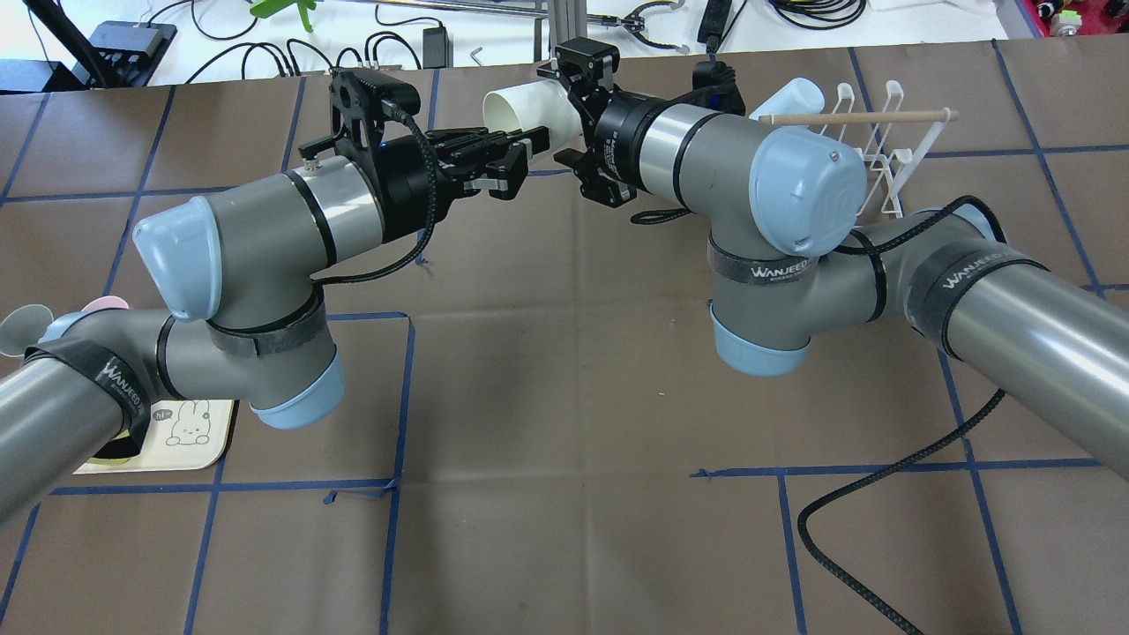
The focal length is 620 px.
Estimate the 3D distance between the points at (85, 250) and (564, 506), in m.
0.867
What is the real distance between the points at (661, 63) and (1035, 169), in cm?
60.8
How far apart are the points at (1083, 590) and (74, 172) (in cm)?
157.1
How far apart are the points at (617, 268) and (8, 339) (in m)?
0.841
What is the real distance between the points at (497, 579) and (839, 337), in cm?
54.8
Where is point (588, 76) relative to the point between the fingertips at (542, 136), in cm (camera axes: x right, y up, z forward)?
4.1, 3.3, -5.8
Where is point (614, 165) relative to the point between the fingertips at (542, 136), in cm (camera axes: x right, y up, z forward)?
6.2, -4.5, -7.1
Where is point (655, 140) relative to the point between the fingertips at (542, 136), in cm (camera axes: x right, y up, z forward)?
8.9, -3.8, -11.7
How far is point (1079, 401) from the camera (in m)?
0.326
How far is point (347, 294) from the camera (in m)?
0.912
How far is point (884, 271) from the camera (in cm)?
45.4
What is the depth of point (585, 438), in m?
0.806
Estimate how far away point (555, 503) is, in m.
0.774
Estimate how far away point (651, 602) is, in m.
0.718
